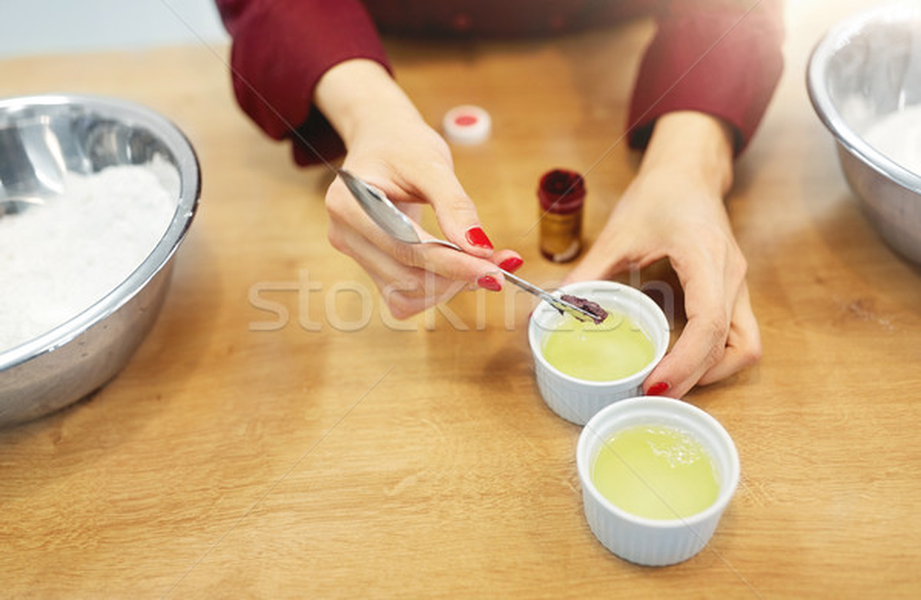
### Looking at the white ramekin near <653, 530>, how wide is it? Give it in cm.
The white ramekin near <653, 530>: about 8.1 cm.

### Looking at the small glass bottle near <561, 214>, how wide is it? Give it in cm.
The small glass bottle near <561, 214>: about 2.4 cm.

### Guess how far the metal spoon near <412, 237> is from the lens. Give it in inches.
Its depth is about 24.9 in.

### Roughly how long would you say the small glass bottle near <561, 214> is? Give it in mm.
My estimate is 55 mm.

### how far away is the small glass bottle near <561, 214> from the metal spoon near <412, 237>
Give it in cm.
I get 11.8 cm.

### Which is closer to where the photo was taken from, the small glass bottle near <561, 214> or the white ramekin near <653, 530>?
The white ramekin is closer.

